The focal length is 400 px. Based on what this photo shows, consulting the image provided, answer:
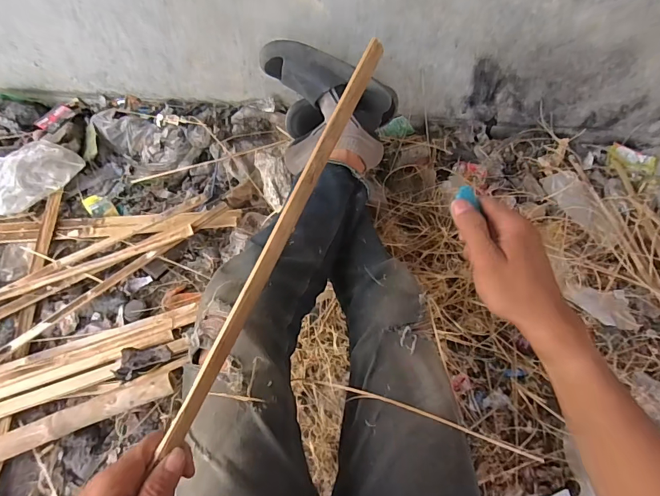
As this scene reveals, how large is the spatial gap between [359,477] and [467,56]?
889 mm

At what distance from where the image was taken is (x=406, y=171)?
1018mm

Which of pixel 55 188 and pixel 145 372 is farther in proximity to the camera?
pixel 55 188

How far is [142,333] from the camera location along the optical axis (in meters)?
0.80

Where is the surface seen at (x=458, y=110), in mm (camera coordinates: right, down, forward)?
(337, -363, 1049)

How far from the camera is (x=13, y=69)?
100.1 centimetres

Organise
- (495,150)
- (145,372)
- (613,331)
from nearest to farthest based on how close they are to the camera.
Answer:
1. (145,372)
2. (613,331)
3. (495,150)

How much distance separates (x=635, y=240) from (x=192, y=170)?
3.546 feet

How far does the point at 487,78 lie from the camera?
96.3cm

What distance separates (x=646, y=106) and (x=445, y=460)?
40.55 inches

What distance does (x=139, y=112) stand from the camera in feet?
3.55

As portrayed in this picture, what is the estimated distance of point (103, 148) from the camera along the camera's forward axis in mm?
1040

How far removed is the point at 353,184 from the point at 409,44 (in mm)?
395

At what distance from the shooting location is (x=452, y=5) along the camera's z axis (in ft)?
2.71

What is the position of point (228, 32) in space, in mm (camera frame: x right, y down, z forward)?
(-230, -487, 904)

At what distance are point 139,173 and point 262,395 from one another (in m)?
0.79

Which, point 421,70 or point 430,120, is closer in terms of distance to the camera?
point 421,70

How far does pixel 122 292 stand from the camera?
853mm

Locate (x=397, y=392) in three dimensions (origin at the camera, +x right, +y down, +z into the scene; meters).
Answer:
(0.086, 0.187, 0.514)

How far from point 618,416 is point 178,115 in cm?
108.2

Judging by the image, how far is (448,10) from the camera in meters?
0.83

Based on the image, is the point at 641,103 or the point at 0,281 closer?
the point at 0,281

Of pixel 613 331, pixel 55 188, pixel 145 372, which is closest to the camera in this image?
pixel 145 372
